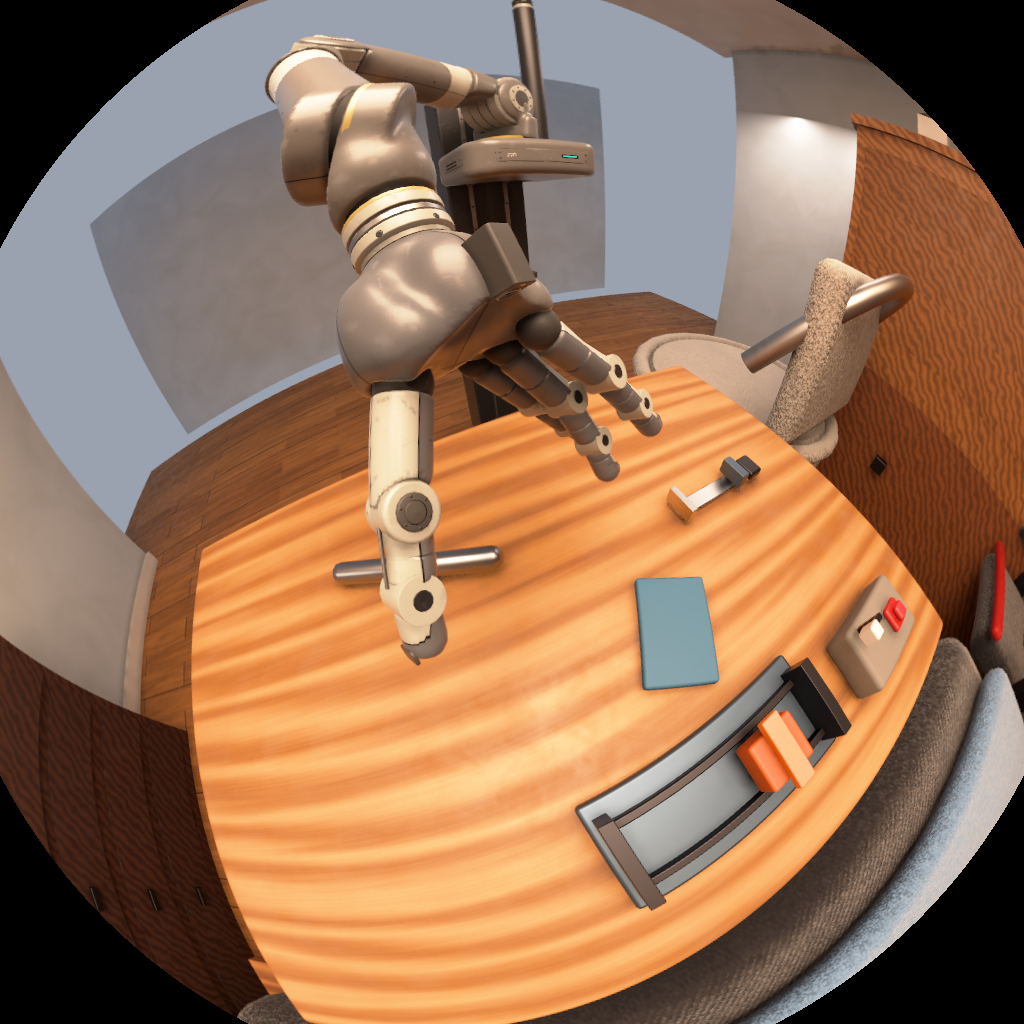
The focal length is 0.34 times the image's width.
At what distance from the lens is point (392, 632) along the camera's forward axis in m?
0.342

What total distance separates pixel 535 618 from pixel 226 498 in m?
2.350

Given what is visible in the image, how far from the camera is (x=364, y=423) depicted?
201.2 centimetres

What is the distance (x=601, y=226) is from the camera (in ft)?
9.815

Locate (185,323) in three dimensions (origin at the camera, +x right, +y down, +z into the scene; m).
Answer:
(-3.035, -1.752, 1.846)

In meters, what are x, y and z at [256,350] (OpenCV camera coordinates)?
(-2.470, -1.561, 2.462)

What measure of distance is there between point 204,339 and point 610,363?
383.5cm

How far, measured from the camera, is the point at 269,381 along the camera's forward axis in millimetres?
2743

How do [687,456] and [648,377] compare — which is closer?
[687,456]

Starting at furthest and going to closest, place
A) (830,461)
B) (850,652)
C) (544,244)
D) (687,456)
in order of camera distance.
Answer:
(544,244)
(830,461)
(687,456)
(850,652)

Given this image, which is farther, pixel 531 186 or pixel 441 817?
pixel 531 186

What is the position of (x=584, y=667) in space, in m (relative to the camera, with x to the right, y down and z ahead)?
(0.069, 0.149, 0.304)

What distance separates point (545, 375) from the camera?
0.663ft

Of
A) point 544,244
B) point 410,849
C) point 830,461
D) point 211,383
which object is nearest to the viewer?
point 410,849

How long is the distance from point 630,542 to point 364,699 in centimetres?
34.0

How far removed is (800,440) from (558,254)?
3557 mm

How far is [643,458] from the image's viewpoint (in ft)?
1.564

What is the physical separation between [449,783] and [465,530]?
28.5 centimetres

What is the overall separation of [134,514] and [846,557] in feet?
13.806

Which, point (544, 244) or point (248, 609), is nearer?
point (248, 609)

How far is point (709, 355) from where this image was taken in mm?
1132

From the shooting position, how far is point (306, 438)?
6.578 ft

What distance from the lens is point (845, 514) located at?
371mm
